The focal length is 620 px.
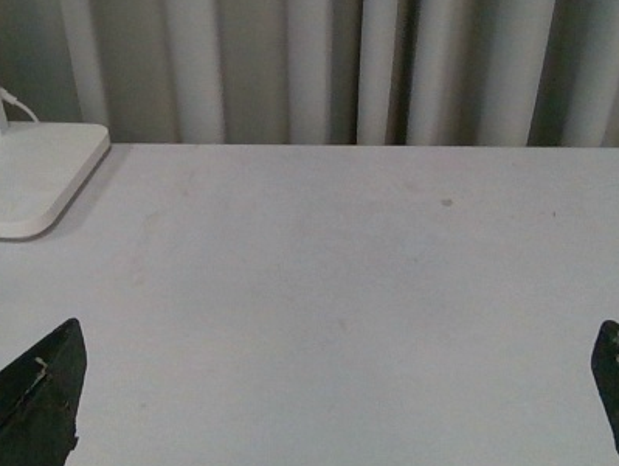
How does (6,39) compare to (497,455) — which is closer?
(497,455)

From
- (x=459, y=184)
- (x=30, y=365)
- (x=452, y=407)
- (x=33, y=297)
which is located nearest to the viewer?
(x=30, y=365)

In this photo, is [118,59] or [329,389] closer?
[329,389]

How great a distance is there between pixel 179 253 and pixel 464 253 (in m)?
0.184

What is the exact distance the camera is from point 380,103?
21.00 inches

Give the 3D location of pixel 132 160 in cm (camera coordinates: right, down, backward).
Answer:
(-14.7, -6.0, -50.3)

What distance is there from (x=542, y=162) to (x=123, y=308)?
13.81 inches

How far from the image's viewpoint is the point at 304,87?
1.773 feet

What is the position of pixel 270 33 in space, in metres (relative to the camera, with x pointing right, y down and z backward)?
(-0.034, -0.174, -0.529)

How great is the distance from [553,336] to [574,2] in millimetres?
308

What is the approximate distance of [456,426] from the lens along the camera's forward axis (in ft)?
0.962

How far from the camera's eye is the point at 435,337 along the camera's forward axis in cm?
34.1

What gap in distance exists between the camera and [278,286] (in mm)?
374

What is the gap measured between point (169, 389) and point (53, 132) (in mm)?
297

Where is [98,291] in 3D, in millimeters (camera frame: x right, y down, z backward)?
(-127, 35, -366)

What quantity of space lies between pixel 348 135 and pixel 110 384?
34.4 centimetres

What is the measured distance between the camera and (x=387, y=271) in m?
0.387

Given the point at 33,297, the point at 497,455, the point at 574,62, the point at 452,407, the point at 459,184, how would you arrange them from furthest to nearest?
the point at 574,62, the point at 459,184, the point at 33,297, the point at 452,407, the point at 497,455

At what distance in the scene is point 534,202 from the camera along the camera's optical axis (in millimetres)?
456

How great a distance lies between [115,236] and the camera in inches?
16.18

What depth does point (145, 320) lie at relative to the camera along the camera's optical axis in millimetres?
346

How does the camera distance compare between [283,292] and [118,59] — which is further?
[118,59]

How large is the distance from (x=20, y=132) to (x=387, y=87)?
1.034 ft
